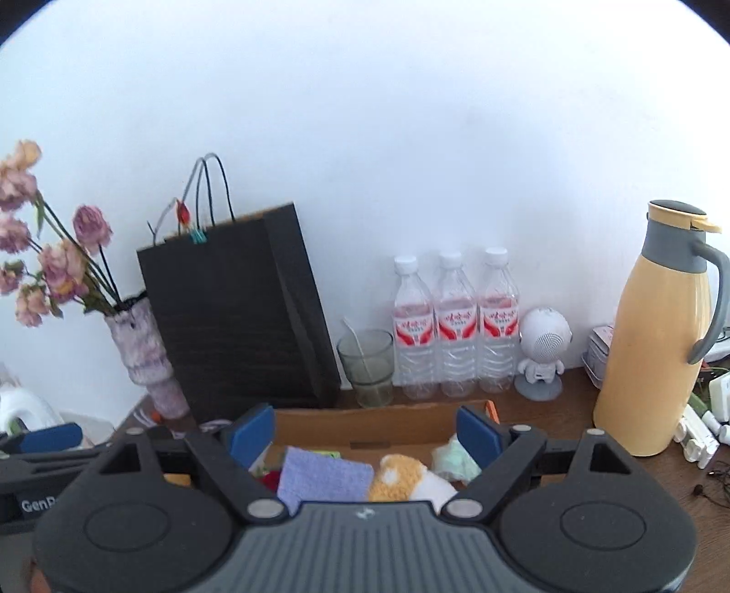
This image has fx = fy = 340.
camera to the lilac cloth at x=322, y=477 distance pls

13.5 inches

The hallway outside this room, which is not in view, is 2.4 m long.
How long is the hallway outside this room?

The hallway is 2.4 m long.

Say whether the yellow-white plush toy at x=409, y=477 sits closer to the lens than the spot at pixel x=546, y=365 does.

yes

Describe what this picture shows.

A dark gripper reaches toward an open box holding a plush toy and cloth, with flowers in a vase, a black bag, a glass, bottles, a white figurine and a yellow jug along a white wall.

Calculate the distance from the spot at x=454, y=459 to the black paper bag at x=237, y=310.

13.0 inches

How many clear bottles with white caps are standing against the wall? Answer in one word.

Three

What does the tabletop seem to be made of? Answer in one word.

Wood

